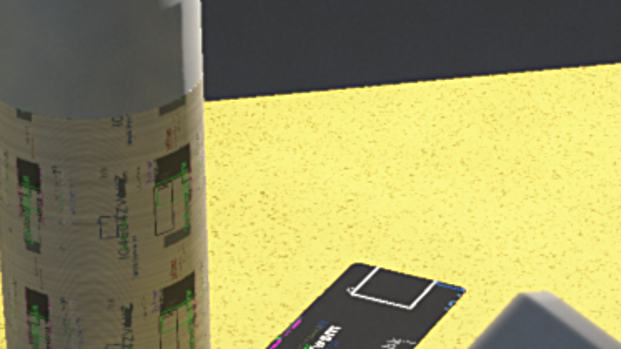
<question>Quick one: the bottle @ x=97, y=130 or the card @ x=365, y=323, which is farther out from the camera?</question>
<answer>The card is deeper.</answer>
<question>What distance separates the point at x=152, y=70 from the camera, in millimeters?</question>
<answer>Estimated at 840 millimetres.</answer>
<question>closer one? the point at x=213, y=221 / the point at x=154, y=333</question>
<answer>The point at x=154, y=333 is nearer.</answer>
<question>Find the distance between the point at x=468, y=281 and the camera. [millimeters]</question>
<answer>About 1040 millimetres from the camera.</answer>
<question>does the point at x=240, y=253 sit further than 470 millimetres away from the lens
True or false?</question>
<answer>True</answer>
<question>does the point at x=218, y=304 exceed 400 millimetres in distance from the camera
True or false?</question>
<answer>True</answer>
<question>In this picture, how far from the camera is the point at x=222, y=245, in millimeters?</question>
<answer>1072 millimetres.</answer>
